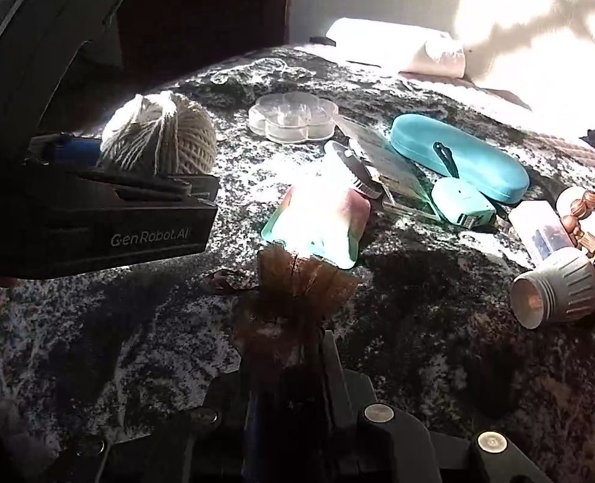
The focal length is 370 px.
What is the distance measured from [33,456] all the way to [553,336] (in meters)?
0.372

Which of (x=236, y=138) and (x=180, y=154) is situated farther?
(x=236, y=138)

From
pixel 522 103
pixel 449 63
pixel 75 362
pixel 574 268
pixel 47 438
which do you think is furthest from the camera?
pixel 522 103

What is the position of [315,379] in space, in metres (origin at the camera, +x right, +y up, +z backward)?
(0.005, -0.039, -0.101)

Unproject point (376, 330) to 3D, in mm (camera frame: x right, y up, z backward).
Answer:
(52, -58, -235)

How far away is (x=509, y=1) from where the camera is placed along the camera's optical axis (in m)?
0.514

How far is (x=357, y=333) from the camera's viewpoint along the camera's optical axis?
0.761 ft

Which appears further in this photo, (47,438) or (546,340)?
(546,340)

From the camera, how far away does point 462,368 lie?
216 mm

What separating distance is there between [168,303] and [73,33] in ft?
0.611

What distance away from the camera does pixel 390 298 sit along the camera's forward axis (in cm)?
25.3

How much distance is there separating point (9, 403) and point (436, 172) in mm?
428

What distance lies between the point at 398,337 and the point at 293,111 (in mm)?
270

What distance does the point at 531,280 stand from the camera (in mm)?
226

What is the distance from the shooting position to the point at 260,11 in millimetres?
894

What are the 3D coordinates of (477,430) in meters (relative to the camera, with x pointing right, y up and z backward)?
(0.111, -0.115, -0.187)

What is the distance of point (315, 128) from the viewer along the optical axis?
0.371 metres

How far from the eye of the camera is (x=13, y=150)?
8.2 cm

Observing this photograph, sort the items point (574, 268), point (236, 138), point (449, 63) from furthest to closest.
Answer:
1. point (449, 63)
2. point (236, 138)
3. point (574, 268)

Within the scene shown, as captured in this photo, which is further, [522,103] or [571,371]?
[522,103]

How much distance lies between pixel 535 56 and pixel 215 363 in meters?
0.749

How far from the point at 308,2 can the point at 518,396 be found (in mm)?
912

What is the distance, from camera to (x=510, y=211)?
0.335m
